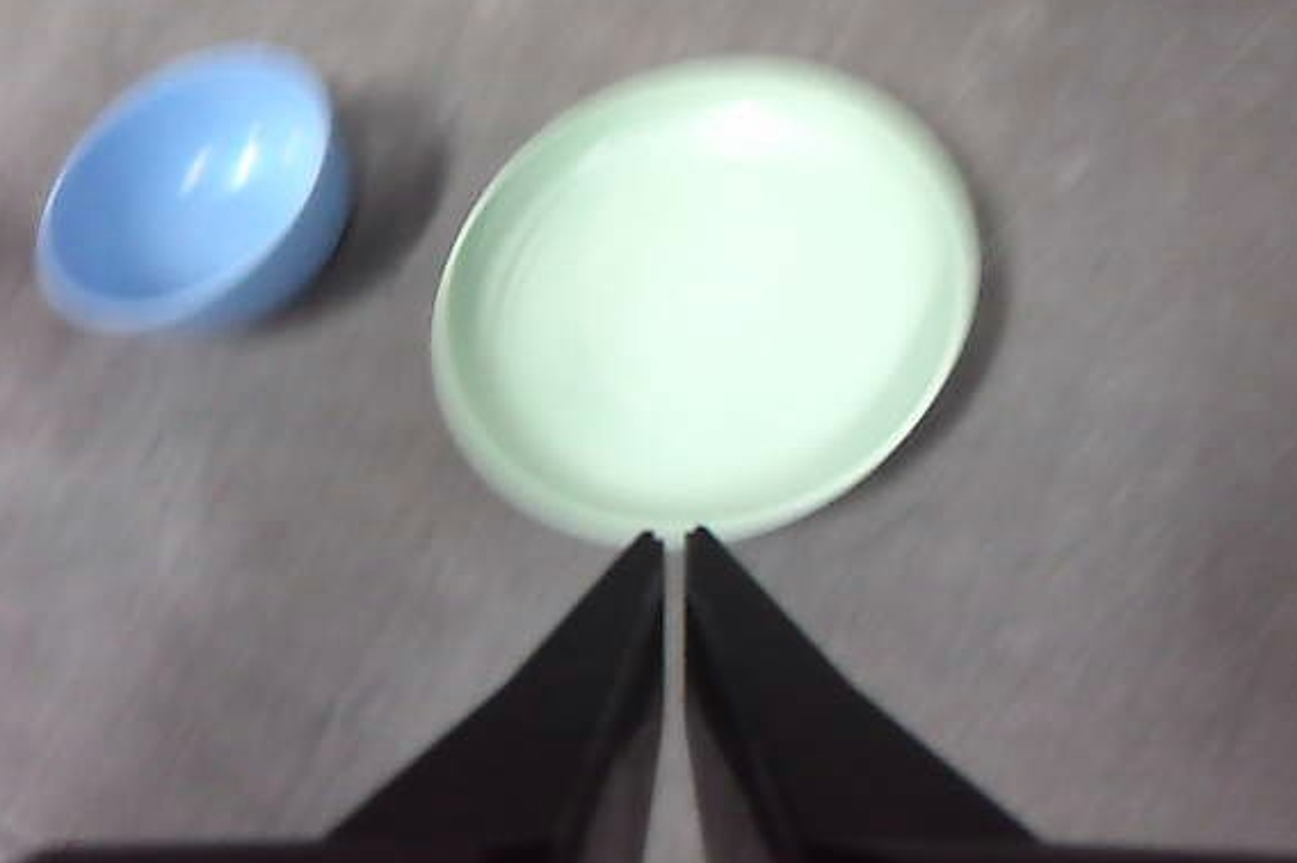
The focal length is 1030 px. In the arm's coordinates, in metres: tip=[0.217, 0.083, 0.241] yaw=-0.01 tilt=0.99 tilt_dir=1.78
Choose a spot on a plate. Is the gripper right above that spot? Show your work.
Plate: at (711, 293)
Spot straight below the gripper: (902, 824)
Error right in the image: about -0.049 m
Error up in the image: about 0.184 m
Image right, in the arm's axes = (cos(yaw), sin(yaw)) = (cos(-0.01), sin(-0.01)) = (1.000, -0.010)
Image up, in the arm's axes = (-sin(yaw), cos(yaw)) = (0.010, 1.000)
Move = error right * image right + error up * image up = -0.049 * (1.000, -0.010) + 0.184 * (0.010, 1.000) = (-0.047, 0.184) m
Goal = tip + move = (0.217, 0.083) + (-0.047, 0.184) = (0.170, 0.267) m
Distance to move = sqrt((-0.047)^2 + 0.184^2) = 0.190 m
Lined up (within 0.02 m)? 0.190 >= 0.02, so no
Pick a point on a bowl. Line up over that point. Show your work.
Bowl: at (197, 190)
Spot straight below the gripper: (902, 824)
Error right in the image: about -0.286 m
Error up in the image: about 0.268 m
Image right, in the arm's axes = (cos(yaw), sin(yaw)) = (cos(-0.01), sin(-0.01)) = (1.000, -0.010)
Image up, in the arm's axes = (-sin(yaw), cos(yaw)) = (0.010, 1.000)
Move = error right * image right + error up * image up = -0.286 * (1.000, -0.010) + 0.268 * (0.010, 1.000) = (-0.283, 0.271) m
Goal = tip + move = (0.217, 0.083) + (-0.283, 0.271) = (-0.066, 0.354) m
Distance to move = sqrt((-0.283)^2 + 0.271^2) = 0.392 m
Lined up before moving (within 0.02 m)? 0.392 >= 0.02, so no
